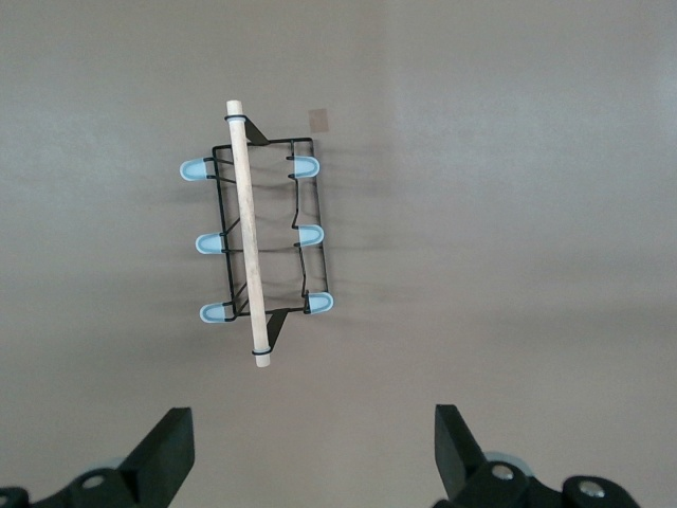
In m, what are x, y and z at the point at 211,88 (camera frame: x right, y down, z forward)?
(-0.169, -0.219, 0.526)

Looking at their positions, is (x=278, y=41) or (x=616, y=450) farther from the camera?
(x=616, y=450)

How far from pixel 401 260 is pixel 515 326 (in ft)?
0.628

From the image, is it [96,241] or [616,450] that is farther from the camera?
[616,450]

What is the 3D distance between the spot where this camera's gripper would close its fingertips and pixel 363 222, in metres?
0.409

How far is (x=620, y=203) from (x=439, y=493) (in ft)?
1.627

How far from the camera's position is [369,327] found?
57.6 cm

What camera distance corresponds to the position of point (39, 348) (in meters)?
0.566

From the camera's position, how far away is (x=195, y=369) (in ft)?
1.895

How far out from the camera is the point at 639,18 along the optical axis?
0.530 m

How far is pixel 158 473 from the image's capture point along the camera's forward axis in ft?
0.400

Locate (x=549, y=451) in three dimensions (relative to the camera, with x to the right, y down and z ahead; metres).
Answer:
(0.313, 0.290, 0.611)

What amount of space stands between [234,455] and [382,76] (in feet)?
1.868

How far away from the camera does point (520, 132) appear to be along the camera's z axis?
1.790 ft

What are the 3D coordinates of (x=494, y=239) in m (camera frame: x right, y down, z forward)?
(0.211, -0.026, 0.565)

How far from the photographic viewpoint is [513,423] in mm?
603

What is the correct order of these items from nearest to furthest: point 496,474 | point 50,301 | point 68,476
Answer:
point 496,474
point 50,301
point 68,476

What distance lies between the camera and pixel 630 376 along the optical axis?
59.8 cm

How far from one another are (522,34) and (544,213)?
0.236m

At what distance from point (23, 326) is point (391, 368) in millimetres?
516

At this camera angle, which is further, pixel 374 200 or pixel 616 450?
pixel 616 450

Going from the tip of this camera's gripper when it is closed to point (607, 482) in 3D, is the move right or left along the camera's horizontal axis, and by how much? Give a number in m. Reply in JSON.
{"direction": "right", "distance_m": 0.074}

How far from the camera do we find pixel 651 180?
55.9 centimetres

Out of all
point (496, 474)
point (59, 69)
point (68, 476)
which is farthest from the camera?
point (68, 476)

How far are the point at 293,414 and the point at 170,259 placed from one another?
278mm

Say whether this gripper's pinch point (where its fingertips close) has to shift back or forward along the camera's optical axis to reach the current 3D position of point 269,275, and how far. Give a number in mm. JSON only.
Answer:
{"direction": "forward", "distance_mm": 398}

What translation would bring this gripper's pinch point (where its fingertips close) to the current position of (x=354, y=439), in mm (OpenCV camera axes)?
(30, 203, 435)
